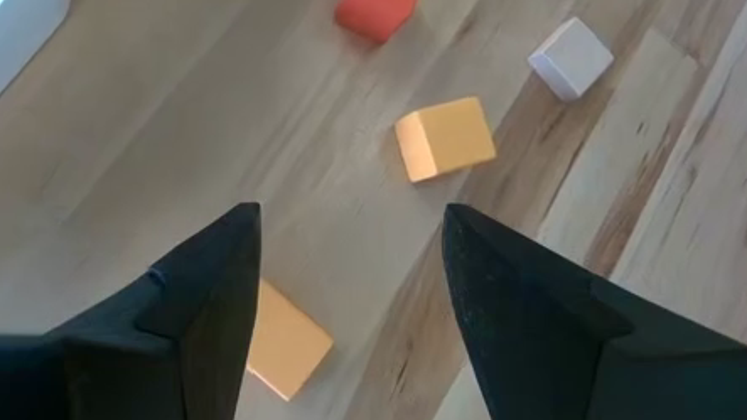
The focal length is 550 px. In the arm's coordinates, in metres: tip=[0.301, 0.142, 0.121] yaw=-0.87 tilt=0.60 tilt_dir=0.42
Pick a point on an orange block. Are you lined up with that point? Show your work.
Orange block: at (280, 338)
Where the gripper would land if lowered straight down: (277, 249)
Offset right in the image ≈ 0.000 m
Offset up in the image ≈ -0.035 m
Image right, in the arm's axes = (cos(yaw), sin(yaw)) = (cos(-0.87), sin(-0.87)) = (0.645, -0.764)
Image up, in the arm's axes = (-sin(yaw), cos(yaw)) = (0.764, 0.645)
Move = offset right × image right + offset up × image up = 0.000 × (0.645, -0.764) + (-0.035) × (0.764, 0.645) = (-0.027, -0.023) m
New position = tip + move = (0.301, 0.142) + (-0.027, -0.023) = (0.274, 0.119) m
Length of the move = √((-0.027)² + (-0.023)²) = 0.035 m
Lined up (within 0.02 m)? 0.035 ≥ 0.02, so no
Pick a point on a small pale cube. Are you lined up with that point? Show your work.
Small pale cube: at (570, 56)
Where the gripper would land if lowered straight down: (277, 249)
Offset right in the image ≈ 0.147 m
Offset up in the image ≈ 0.095 m
Image right, in the arm's axes = (cos(yaw), sin(yaw)) = (cos(-0.87), sin(-0.87)) = (0.645, -0.764)
Image up, in the arm's axes = (-sin(yaw), cos(yaw)) = (0.764, 0.645)
Move = offset right × image right + offset up × image up = 0.147 × (0.645, -0.764) + 0.095 × (0.764, 0.645) = (0.167, -0.051) m
New position = tip + move = (0.301, 0.142) + (0.167, -0.051) = (0.468, 0.091) m
Length of the move = √(0.167² + (-0.051)²) = 0.175 m
Lined up (within 0.02 m)? 0.175 ≥ 0.02, so no
